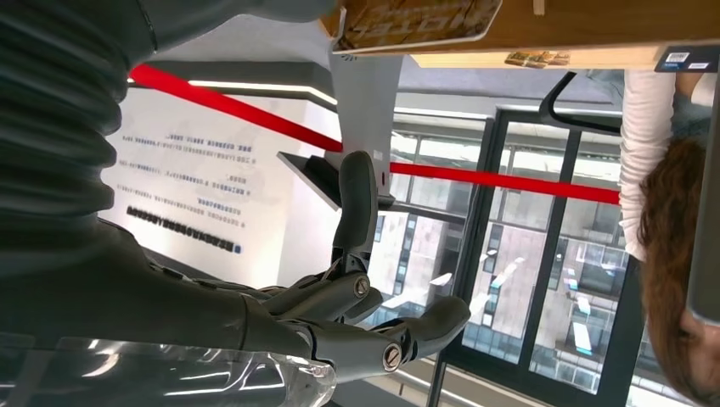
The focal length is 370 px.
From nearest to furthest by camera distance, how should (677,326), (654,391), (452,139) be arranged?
(677,326), (654,391), (452,139)

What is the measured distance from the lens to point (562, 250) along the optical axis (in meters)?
3.261

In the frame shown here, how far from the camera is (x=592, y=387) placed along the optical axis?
3089 millimetres

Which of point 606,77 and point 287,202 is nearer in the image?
point 606,77

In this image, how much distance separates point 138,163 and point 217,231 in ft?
5.230

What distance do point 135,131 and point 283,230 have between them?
260.3 cm

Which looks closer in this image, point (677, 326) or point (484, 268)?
point (677, 326)

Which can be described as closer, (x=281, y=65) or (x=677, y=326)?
(x=677, y=326)

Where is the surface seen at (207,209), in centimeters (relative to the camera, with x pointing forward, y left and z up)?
(378.2, 157.2, -2.0)

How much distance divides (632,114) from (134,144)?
5.026 meters

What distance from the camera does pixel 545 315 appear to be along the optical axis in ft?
10.818

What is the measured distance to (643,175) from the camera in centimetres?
68.5

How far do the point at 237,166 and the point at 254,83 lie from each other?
0.814 metres

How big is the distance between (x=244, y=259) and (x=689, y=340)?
3.348m

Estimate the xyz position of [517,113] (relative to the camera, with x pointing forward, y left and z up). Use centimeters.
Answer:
(347.2, -150.9, 90.5)

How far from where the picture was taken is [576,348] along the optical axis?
3166 millimetres

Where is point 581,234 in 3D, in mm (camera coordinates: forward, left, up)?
(3201, -1957, -235)

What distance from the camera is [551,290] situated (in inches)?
129.45

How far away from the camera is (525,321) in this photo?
3.368 meters

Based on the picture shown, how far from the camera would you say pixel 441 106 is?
3.594 metres

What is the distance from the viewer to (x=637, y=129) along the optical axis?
2.169ft

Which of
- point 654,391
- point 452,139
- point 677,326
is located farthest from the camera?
point 452,139

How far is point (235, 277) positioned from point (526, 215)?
284.0 centimetres
